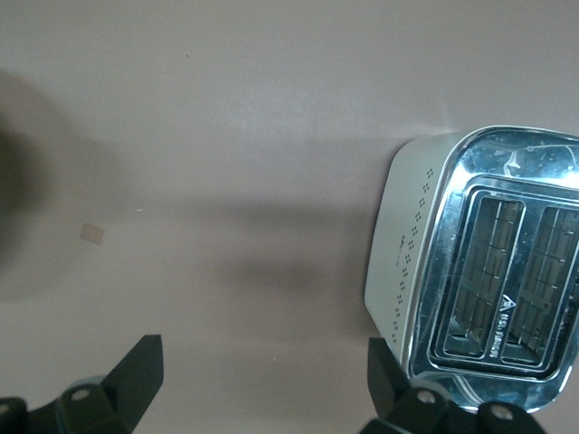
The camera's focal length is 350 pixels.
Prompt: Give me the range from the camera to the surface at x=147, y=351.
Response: ~134 mm

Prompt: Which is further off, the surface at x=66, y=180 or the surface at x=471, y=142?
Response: The surface at x=66, y=180

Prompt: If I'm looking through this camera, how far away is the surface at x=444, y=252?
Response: ~282 mm

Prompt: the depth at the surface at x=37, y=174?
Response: ~448 mm

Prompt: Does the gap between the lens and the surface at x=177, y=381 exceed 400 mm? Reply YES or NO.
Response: YES

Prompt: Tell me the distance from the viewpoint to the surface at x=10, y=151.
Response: ~442 mm

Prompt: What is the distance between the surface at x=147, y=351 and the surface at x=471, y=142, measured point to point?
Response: ~267 mm

